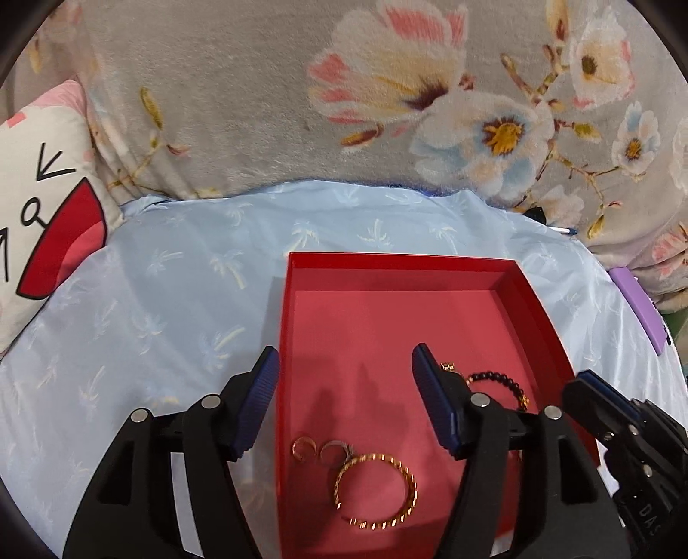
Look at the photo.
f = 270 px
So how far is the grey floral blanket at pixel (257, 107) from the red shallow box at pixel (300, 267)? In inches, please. Straight line: 8.2 in.
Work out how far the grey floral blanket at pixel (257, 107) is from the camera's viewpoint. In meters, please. Roughly 0.259 m.
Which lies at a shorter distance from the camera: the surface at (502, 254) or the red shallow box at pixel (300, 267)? Closer: the red shallow box at pixel (300, 267)
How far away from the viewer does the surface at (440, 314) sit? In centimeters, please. Maybe 25.0 cm.
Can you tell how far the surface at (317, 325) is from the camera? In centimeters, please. I'd estimate 23.1 cm.
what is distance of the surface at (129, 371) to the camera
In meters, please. About 0.168 m from the camera.
